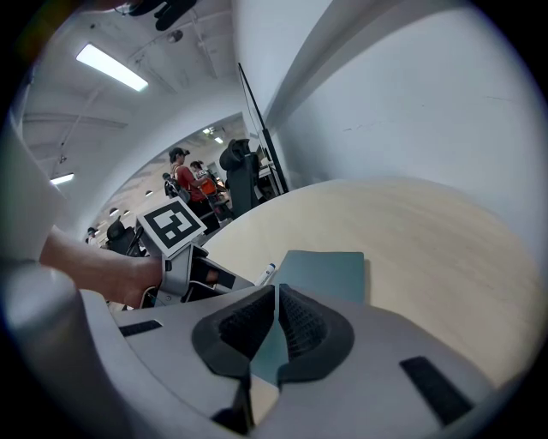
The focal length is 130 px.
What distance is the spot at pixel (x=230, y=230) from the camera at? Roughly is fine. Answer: About 55 centimeters
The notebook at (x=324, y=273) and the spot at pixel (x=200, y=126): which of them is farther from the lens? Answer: The spot at pixel (x=200, y=126)
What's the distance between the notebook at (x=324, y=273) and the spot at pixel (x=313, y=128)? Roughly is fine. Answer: About 123 centimeters
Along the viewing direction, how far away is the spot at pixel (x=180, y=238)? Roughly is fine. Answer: About 12 centimeters
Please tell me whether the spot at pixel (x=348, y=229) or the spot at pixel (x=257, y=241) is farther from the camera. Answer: The spot at pixel (x=257, y=241)
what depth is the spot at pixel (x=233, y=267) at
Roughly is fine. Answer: About 32 centimeters
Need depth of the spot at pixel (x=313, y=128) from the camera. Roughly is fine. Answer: About 99 centimeters
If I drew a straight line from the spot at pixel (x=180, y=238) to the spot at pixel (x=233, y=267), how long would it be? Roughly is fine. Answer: About 22 centimeters
